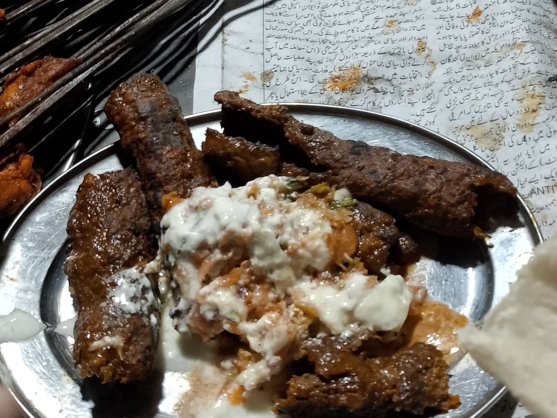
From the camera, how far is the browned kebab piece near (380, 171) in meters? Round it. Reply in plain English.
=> It's about 0.38 m away.
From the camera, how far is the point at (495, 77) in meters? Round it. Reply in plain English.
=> It's about 0.46 m away.
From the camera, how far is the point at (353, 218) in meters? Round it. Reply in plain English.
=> It's about 0.37 m away.
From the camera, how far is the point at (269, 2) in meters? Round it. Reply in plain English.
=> It's about 0.51 m away.
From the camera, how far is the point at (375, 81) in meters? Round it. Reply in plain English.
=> It's about 0.47 m away.
